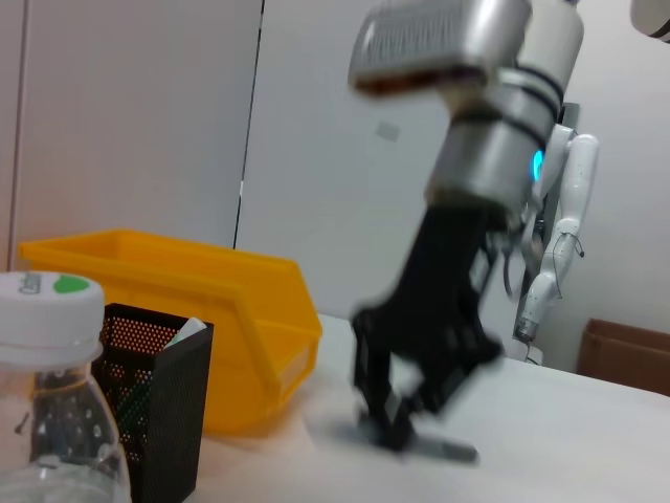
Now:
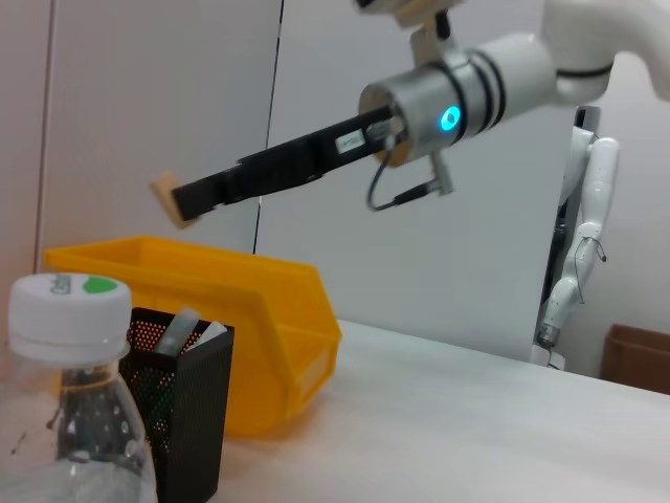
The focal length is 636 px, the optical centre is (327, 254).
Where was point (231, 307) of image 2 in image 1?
[211, 303]
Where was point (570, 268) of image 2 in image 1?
[548, 264]
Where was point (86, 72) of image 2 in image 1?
[62, 61]
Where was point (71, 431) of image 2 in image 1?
[42, 433]
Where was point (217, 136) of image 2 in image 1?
[197, 128]
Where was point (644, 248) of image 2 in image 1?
[621, 244]
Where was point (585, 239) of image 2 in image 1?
[564, 235]
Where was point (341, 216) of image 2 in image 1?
[323, 210]
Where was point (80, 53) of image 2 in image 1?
[55, 42]
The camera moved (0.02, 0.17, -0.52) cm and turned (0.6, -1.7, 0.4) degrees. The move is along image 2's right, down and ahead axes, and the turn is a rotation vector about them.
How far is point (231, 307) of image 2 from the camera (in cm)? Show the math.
In image 1: (211, 303)
Lens distortion: small
Without the rotation = (211, 303) rotated by (-0.6, 1.7, -0.4) degrees = (231, 310)
Shift in y = 310 − 307 = 3 px, too small to triangulate
Estimated depth ≈ 46.0 cm
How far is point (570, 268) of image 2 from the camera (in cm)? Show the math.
In image 1: (548, 264)
Lens distortion: small
Without the rotation = (548, 264) rotated by (-0.6, 1.7, -0.4) degrees = (570, 269)
Shift in y = 269 − 268 = 1 px, too small to triangulate
Estimated depth ≈ 217.5 cm
